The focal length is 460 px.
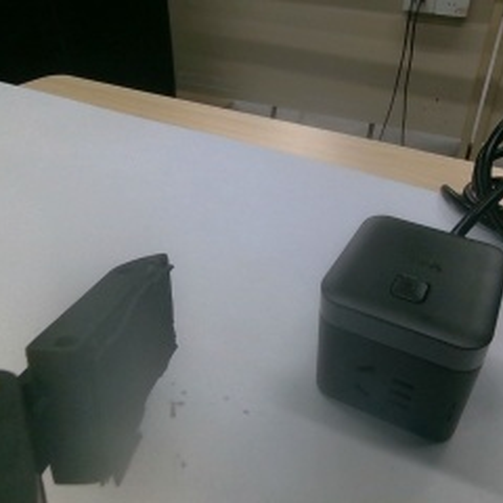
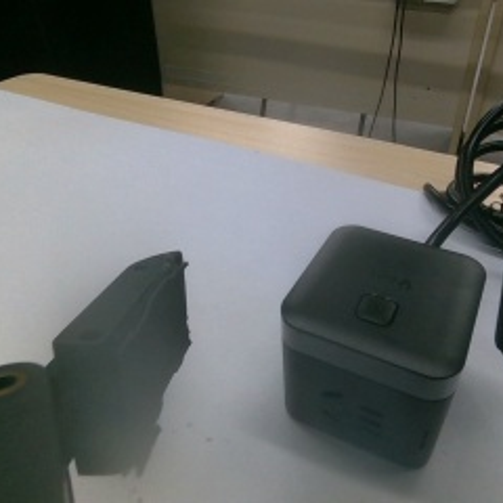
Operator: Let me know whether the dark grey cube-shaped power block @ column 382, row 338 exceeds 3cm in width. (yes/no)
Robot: yes
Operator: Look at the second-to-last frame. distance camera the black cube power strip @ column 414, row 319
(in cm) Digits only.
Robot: 15
